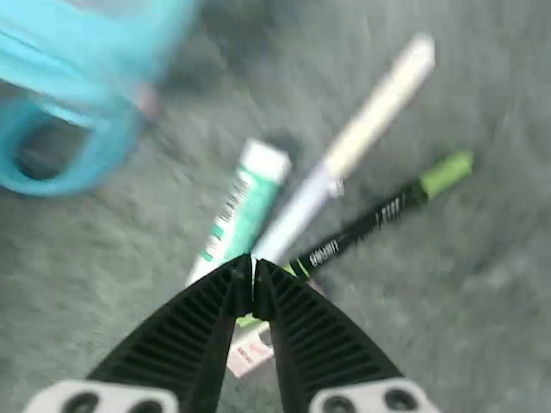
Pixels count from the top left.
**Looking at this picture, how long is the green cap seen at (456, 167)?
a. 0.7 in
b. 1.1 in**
b. 1.1 in

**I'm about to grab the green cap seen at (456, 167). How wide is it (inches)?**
0.5 in.

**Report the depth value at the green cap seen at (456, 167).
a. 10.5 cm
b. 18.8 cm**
b. 18.8 cm

